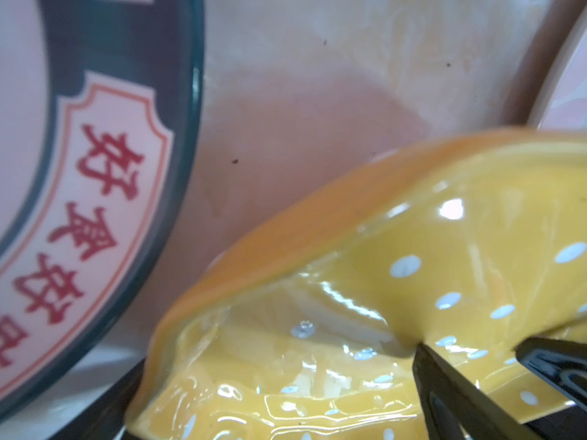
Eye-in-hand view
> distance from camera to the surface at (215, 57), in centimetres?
About 6.2 cm.
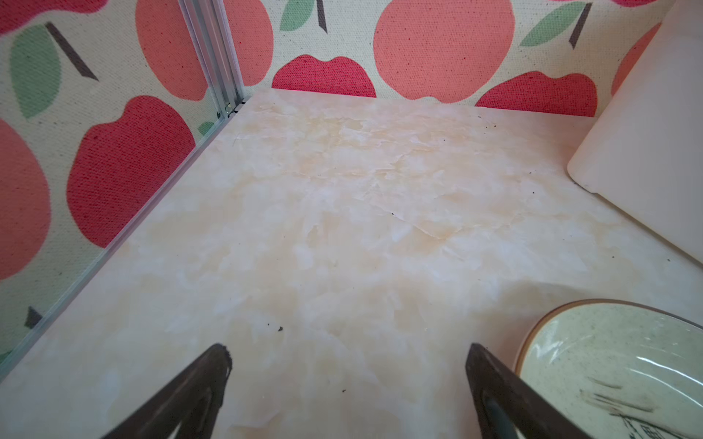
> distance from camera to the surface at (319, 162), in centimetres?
About 28.8 cm.
